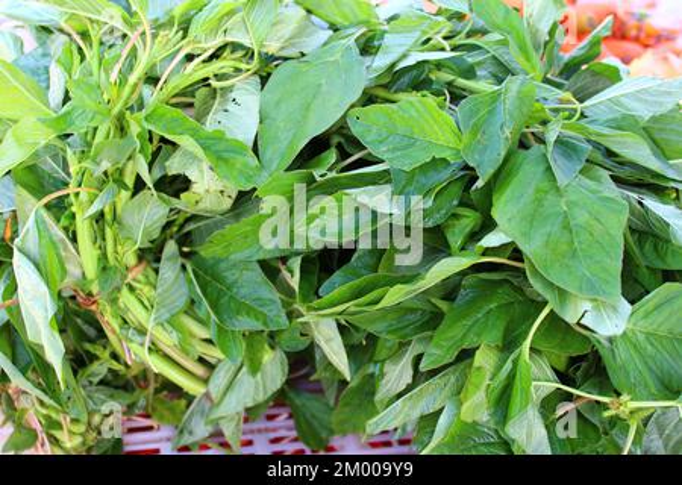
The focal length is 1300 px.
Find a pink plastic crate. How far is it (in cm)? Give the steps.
Position in the image: (256, 440)
Endpoints: (123, 437), (408, 443)
Span in the image = √((408 − 123)² + (443 − 437)²) = 285 px
Physical span ≈ 24.9 cm
Distance from the camera = focal length × physical span ÷ span in the image = 1300 × 24.9 ÷ 285 = 113.6 cm
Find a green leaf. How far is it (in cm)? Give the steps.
Position in the image: (564, 225)
Endpoints: (508, 162), (619, 297)
Span in the image = √((619 − 508)² + (297 − 162)²) = 175 px
Physical span ≈ 11.1 cm
Distance from the camera = focal length × physical span ÷ span in the image = 1300 × 11.1 ÷ 175 = 82.5 cm
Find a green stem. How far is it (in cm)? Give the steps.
Position in the image: (161, 335)
Endpoints: (122, 290), (205, 378)
Span in the image = √((205 − 122)² + (378 − 290)²) = 121 px
Physical span ≈ 9.0 cm
Distance from the camera = focal length × physical span ÷ span in the image = 1300 × 9.0 ÷ 121 = 96.7 cm
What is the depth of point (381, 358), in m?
0.968
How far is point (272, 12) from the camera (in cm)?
90.7
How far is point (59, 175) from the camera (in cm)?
95.7
